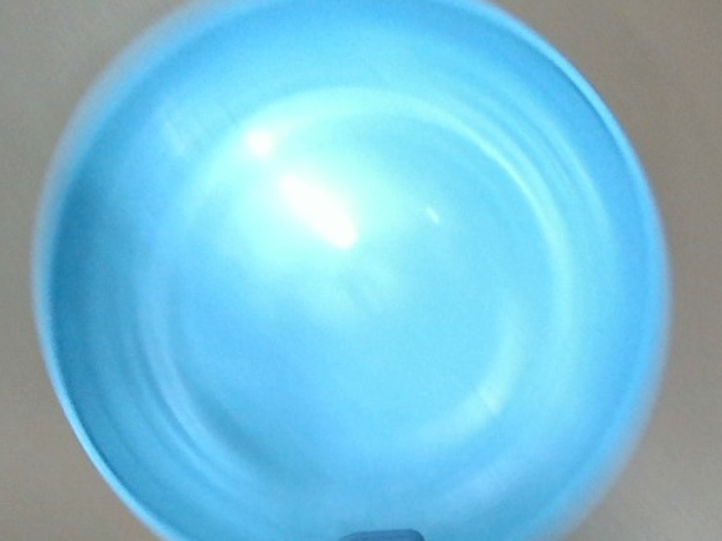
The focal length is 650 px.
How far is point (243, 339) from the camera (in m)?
0.225
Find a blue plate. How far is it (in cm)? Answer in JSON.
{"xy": [354, 277], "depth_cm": 22.7}
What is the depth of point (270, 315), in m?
0.225
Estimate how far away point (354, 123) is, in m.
0.221
